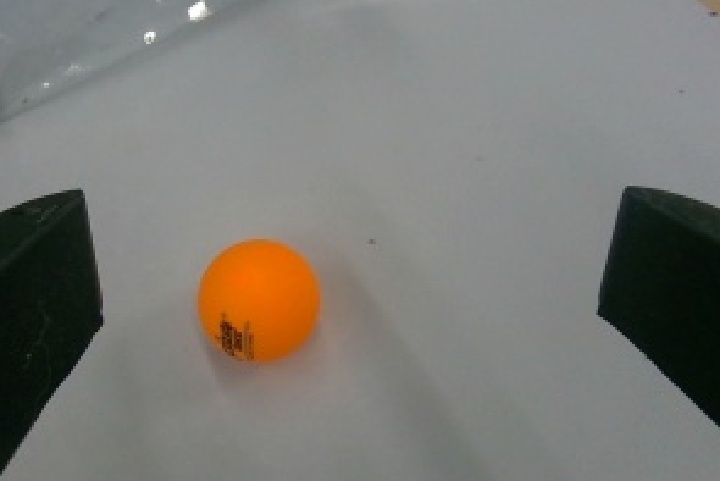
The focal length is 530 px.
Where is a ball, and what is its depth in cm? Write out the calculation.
Position in the image: (262, 301)
Opposite edges: (198, 301), (320, 301)
Size in the image = 320 - 198 = 122 px
True size: about 3.8 cm
Depth = focal length * true size / size in the image = 530 * 3.8 / 122 = 16.5 cm
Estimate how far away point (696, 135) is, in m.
0.220
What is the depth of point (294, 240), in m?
0.209
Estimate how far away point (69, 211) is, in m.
0.081
